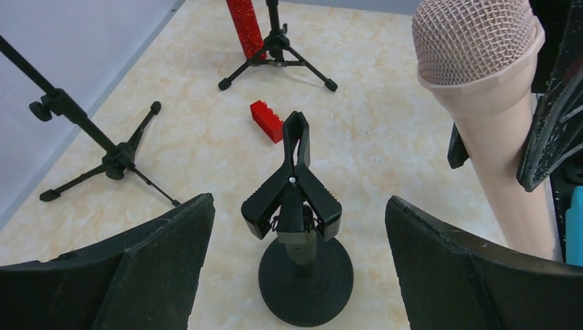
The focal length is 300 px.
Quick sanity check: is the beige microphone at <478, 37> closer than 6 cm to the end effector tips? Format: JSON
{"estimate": false}

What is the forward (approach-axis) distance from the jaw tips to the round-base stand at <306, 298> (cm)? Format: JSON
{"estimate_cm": 1.6}

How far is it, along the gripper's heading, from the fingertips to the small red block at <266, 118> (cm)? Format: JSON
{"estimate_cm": 25.3}

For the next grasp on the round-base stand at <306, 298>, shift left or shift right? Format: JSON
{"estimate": "right"}

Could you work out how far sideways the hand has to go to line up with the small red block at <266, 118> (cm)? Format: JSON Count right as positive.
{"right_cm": -4.4}

